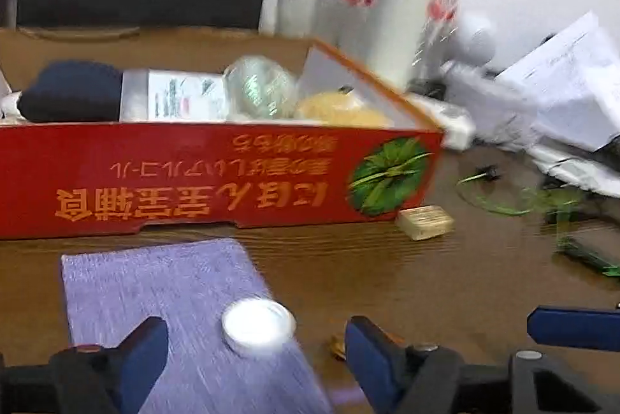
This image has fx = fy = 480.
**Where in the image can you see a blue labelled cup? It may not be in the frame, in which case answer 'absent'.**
absent

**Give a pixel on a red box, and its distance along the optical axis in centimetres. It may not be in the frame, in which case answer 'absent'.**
167,191, 25.7 centimetres

